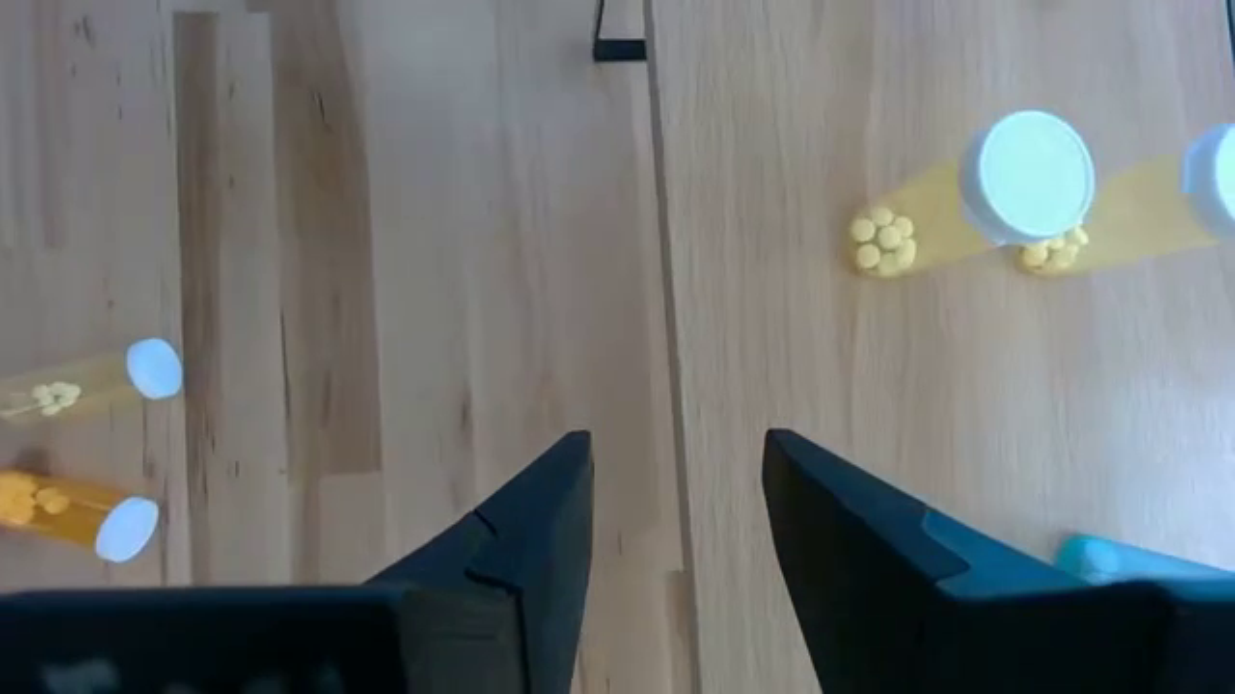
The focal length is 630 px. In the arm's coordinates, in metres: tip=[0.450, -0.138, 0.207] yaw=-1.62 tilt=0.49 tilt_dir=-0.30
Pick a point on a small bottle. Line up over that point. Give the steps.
Small bottle: at (1010, 195)
Going straight down, the gripper lands at: (599, 430)
Error right in the picture ~ 0.067 m
Error up in the picture ~ 0.050 m
Picture right, in the arm's axes = (cos(yaw), sin(yaw)) = (cos(-1.62), sin(-1.62)) = (-0.049, -0.999)
Picture up, in the arm's axes = (-sin(yaw), cos(yaw)) = (0.999, -0.049)
Move = error right * picture right + error up * picture up = 0.067 * (-0.049, -0.999) + 0.050 * (0.999, -0.049) = (0.047, -0.069) m
New position = tip + move = (0.450, -0.138) + (0.047, -0.069) = (0.497, -0.207) m
Distance to move = sqrt(0.047**2 + (-0.069)**2) = 0.083 m
Lined up before the move (within 0.02 m)? 0.083 >= 0.02, so no
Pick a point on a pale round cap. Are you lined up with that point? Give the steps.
Pale round cap: at (126, 531)
Going straight down, the gripper lands at: (599, 430)
Error right in the picture ~ -0.204 m
Error up in the picture ~ -0.042 m
Picture right, in the arm's axes = (cos(yaw), sin(yaw)) = (cos(-1.62), sin(-1.62)) = (-0.049, -0.999)
Picture up, in the arm's axes = (-sin(yaw), cos(yaw)) = (0.999, -0.049)
Move = error right * picture right + error up * picture up = -0.204 * (-0.049, -0.999) + (-0.042) * (0.999, -0.049) = (-0.032, 0.206) m
New position = tip + move = (0.450, -0.138) + (-0.032, 0.206) = (0.418, 0.068) m
Distance to move = sqrt((-0.032)**2 + 0.206**2) = 0.208 m
Lined up (within 0.02 m)? 0.208 >= 0.02, so no
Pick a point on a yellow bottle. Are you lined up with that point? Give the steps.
Yellow bottle: at (1164, 203)
Going straight down, the gripper lands at: (599, 430)
Error right in the picture ~ 0.114 m
Error up in the picture ~ 0.055 m
Picture right, in the arm's axes = (cos(yaw), sin(yaw)) = (cos(-1.62), sin(-1.62)) = (-0.049, -0.999)
Picture up, in the arm's axes = (-sin(yaw), cos(yaw)) = (0.999, -0.049)
Move = error right * picture right + error up * picture up = 0.114 * (-0.049, -0.999) + 0.055 * (0.999, -0.049) = (0.049, -0.117) m
New position = tip + move = (0.450, -0.138) + (0.049, -0.117) = (0.499, -0.255) m
Distance to move = sqrt(0.049**2 + (-0.117)**2) = 0.127 m
Lined up (within 0.02 m)? 0.127 >= 0.02, so no
